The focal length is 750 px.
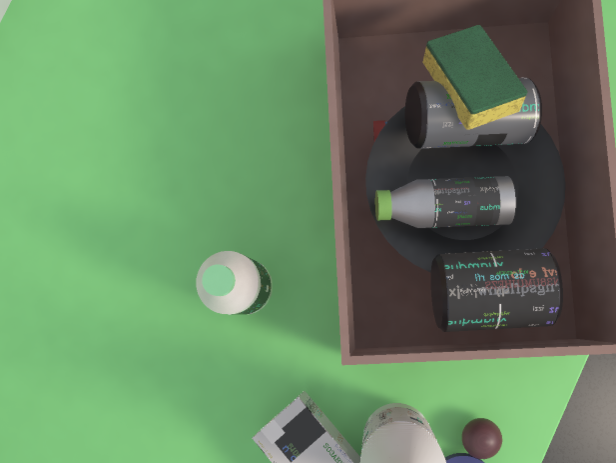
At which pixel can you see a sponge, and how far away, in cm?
(474, 76), 70.5 cm

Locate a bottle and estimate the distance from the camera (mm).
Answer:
[449,202], 736 mm

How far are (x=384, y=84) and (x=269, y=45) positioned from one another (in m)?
0.15

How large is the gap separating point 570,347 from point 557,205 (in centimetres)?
16.5

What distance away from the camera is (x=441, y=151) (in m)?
0.80

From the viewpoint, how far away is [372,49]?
88.7 cm

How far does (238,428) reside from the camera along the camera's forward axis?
2.802ft

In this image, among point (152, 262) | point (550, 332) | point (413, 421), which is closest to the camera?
point (413, 421)

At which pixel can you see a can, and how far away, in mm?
(496, 290), 681 mm

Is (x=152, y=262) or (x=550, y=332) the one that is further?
(x=152, y=262)

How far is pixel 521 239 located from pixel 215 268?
0.31 meters

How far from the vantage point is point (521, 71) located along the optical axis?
868mm

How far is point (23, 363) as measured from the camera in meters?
0.89

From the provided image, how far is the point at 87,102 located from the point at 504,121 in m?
0.50

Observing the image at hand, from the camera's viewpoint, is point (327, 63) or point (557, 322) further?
point (557, 322)

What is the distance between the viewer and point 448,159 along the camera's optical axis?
79.9 centimetres

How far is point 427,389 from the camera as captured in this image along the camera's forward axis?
2.755ft

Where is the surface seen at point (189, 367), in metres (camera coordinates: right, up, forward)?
(-0.137, -0.156, 0.867)

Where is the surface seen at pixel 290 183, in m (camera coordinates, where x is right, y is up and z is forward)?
(-0.021, 0.056, 0.881)

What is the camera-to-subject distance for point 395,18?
84.0 centimetres
